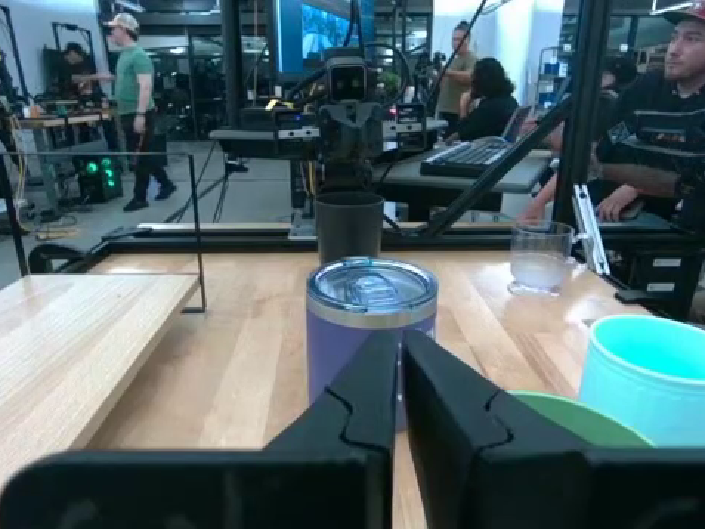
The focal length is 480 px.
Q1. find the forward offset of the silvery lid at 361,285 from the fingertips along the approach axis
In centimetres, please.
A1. 24.1 centimetres

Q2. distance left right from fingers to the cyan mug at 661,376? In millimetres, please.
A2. Right 162 millimetres

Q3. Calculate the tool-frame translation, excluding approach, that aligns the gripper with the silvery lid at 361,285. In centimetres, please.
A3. Left 0.5 centimetres and down 7.9 centimetres

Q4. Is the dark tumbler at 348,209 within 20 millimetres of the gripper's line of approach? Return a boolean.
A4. False

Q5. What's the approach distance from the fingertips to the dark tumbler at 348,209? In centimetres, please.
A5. 37.7 centimetres

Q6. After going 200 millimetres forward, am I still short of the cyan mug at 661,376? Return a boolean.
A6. False

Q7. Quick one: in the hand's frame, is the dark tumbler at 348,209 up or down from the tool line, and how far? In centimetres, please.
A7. Down 5.0 centimetres

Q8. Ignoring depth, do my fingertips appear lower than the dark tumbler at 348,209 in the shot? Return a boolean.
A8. True

